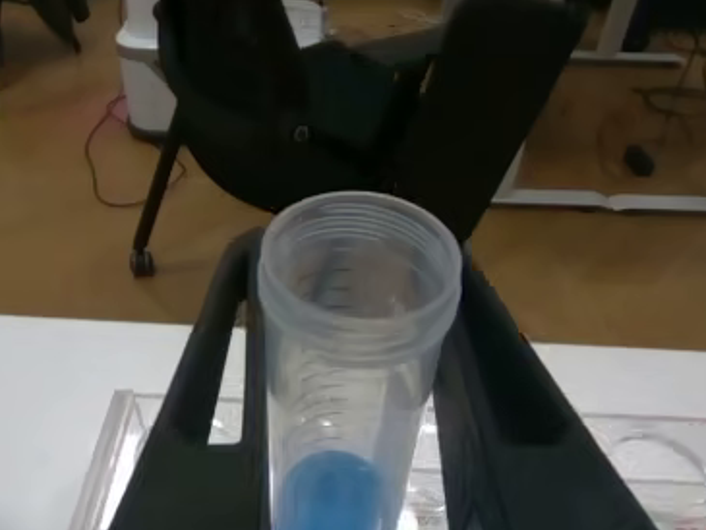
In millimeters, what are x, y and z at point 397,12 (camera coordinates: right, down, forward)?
(188, -1103, 2781)

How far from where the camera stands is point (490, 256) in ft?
4.963

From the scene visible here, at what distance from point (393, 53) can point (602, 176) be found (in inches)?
49.70

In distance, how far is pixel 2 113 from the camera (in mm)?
1906

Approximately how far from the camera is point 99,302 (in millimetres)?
1307

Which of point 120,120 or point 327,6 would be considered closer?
point 120,120

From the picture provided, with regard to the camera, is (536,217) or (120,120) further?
(120,120)

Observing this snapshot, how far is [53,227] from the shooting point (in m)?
1.492

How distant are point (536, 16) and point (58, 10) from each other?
75.40 inches

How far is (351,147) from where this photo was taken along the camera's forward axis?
828mm

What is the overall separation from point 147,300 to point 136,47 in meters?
0.732

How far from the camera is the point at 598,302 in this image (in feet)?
4.640

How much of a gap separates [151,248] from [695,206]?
1.369 m

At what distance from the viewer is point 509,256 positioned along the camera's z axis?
4.977ft

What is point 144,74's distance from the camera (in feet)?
5.557

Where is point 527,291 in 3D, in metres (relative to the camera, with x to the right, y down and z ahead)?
(0.381, 0.059, 1.426)
